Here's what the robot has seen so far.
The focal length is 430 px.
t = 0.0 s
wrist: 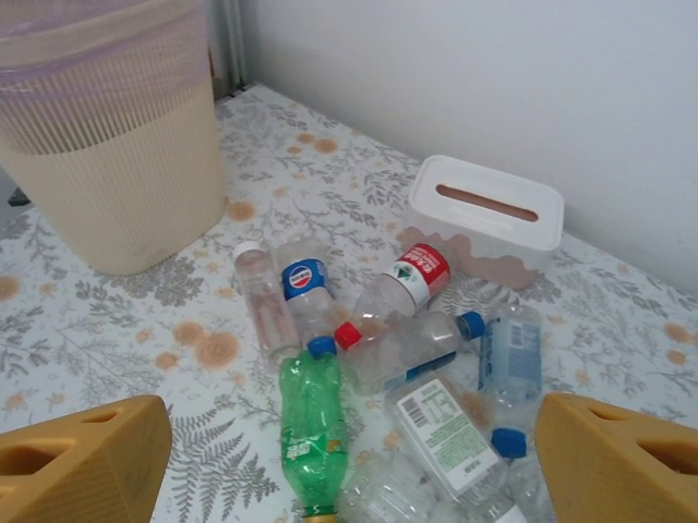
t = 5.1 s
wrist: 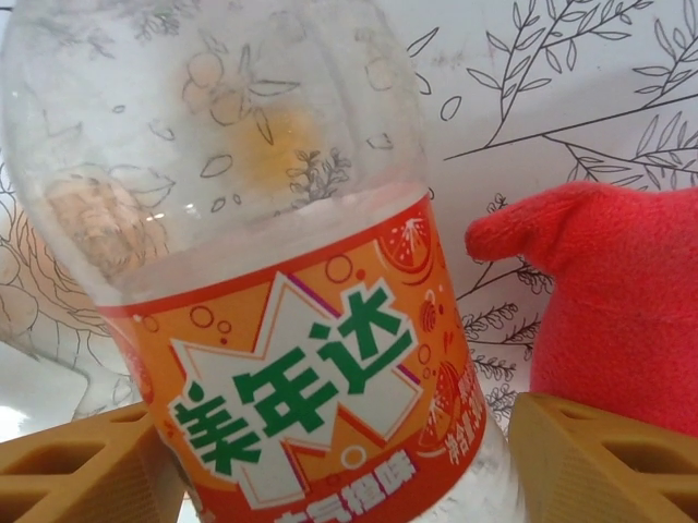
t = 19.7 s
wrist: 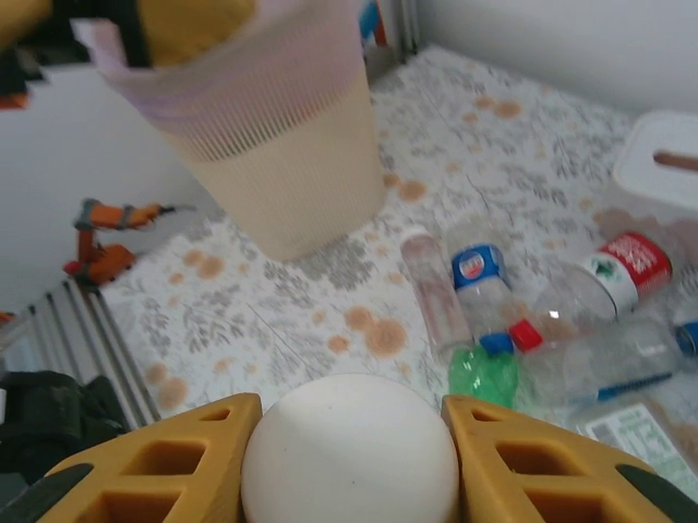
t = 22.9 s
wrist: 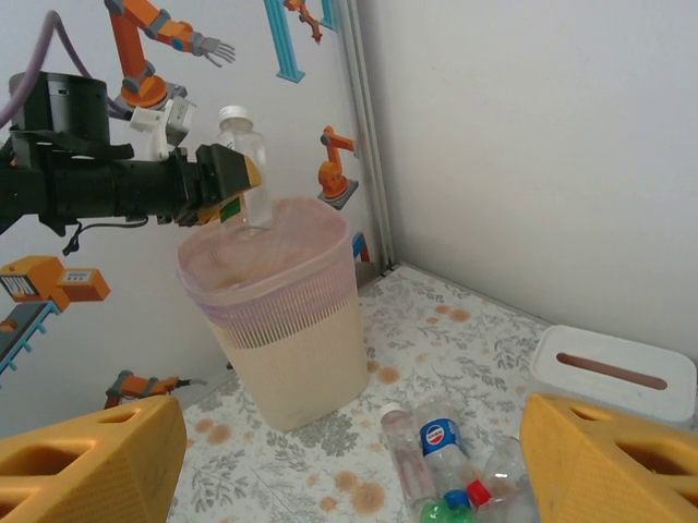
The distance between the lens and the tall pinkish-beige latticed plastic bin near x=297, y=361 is 62.5 centimeters.
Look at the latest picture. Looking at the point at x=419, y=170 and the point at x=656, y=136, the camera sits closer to the point at x=656, y=136.
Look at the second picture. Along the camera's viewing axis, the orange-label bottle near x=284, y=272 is 6.1 centimeters out.
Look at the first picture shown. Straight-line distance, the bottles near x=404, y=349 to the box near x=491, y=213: 21.1 centimeters.
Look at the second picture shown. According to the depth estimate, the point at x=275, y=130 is 10.2 centimeters from the camera.
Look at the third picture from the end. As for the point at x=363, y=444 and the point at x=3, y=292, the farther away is the point at x=3, y=292.
